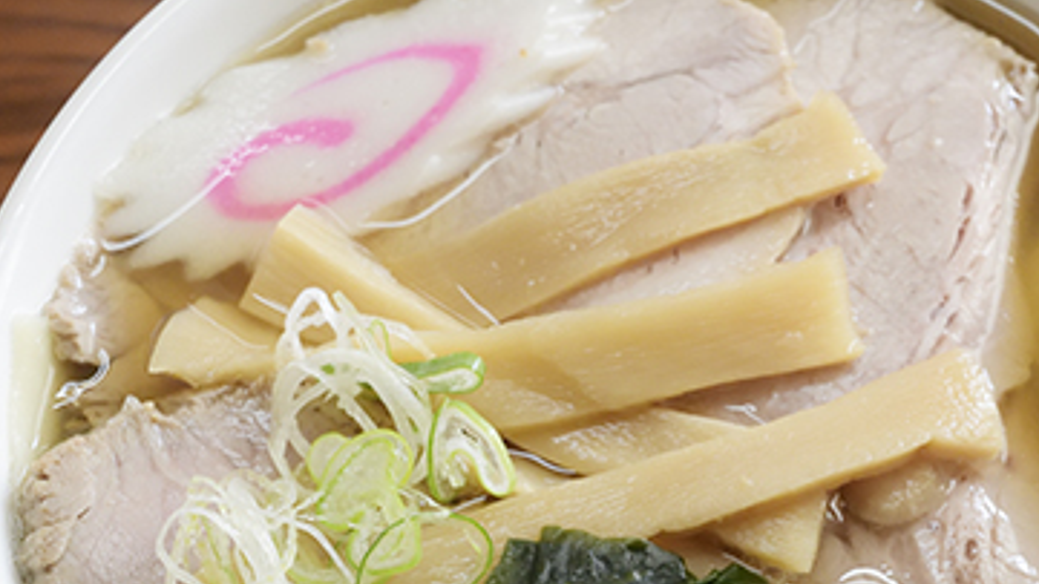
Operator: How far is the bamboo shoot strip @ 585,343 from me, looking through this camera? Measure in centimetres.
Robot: 24.3
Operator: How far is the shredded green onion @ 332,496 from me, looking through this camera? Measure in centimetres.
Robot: 23.6
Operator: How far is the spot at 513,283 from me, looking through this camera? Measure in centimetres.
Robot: 25.7
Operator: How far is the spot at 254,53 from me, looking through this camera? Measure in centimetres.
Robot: 27.0
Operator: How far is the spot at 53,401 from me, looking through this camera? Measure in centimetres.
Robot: 25.3
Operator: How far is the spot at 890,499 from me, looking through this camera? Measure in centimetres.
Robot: 24.8
